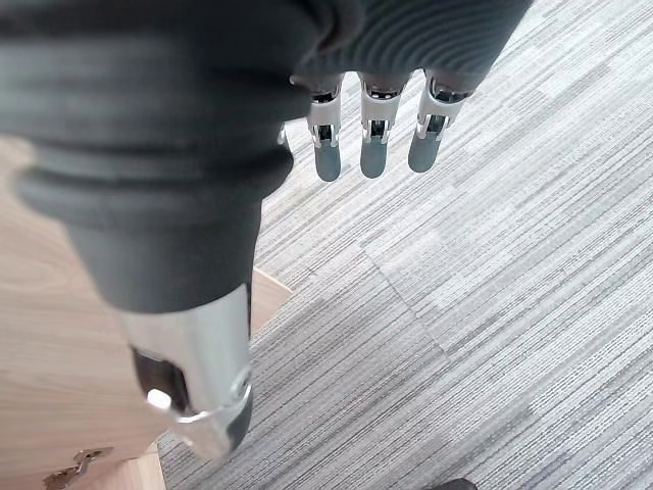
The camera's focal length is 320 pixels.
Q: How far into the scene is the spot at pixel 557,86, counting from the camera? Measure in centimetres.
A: 59.5 centimetres
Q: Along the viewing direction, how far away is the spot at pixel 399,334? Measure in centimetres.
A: 52.3 centimetres
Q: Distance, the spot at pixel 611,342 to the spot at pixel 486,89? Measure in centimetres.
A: 50.4 centimetres
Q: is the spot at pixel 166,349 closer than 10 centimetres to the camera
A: yes
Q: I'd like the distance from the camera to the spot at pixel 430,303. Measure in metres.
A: 0.527 metres
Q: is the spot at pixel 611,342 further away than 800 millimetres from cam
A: no
